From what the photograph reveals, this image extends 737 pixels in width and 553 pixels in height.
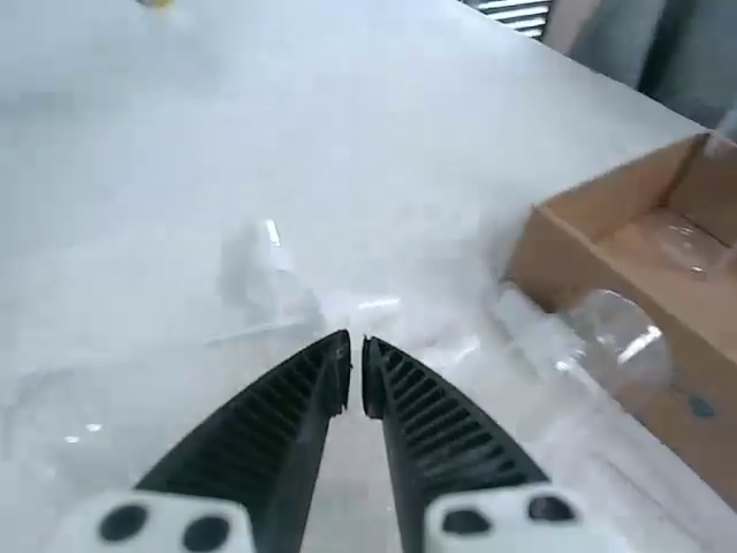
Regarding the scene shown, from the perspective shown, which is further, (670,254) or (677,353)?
(670,254)

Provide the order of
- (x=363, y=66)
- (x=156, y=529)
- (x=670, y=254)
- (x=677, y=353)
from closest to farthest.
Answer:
(x=156, y=529) → (x=677, y=353) → (x=670, y=254) → (x=363, y=66)

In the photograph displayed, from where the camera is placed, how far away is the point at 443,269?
26.7 cm

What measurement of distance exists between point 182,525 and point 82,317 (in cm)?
17.4

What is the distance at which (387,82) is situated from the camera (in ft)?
1.311

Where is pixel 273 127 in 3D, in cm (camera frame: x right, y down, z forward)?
(-6.6, -9.5, 33.0)

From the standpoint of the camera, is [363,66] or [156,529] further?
[363,66]

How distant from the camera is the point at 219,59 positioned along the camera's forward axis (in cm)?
38.1

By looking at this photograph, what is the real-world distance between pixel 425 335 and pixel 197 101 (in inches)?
8.70

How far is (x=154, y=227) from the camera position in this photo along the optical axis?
255 millimetres

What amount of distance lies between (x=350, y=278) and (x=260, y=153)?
108 mm

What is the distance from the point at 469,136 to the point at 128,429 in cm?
28.1

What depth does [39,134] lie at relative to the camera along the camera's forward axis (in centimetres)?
28.8

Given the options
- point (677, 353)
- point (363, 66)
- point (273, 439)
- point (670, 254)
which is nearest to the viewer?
point (273, 439)

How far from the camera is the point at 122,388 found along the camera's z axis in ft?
0.644

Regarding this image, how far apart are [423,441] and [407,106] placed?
324mm

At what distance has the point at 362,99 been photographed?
0.375m

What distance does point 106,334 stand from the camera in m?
0.210

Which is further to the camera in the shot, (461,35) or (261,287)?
(461,35)

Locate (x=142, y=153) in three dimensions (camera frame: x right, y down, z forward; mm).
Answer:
(-131, -69, 292)

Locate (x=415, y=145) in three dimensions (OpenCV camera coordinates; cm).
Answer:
(2.5, -8.7, 34.4)

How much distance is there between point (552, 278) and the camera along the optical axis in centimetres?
23.5

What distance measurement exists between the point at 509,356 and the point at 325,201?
130 millimetres
